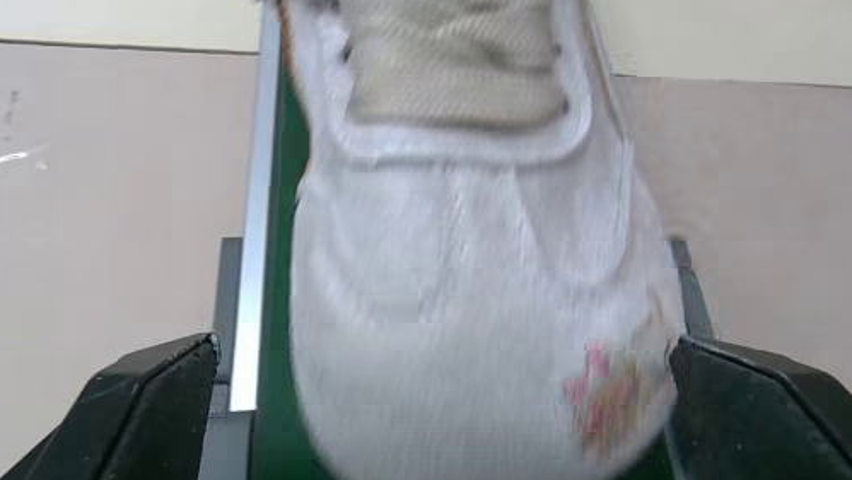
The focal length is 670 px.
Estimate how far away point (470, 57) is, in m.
0.117
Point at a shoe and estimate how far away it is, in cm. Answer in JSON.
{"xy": [487, 310], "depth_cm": 9.9}
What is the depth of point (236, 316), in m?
0.141
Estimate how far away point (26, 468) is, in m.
0.065
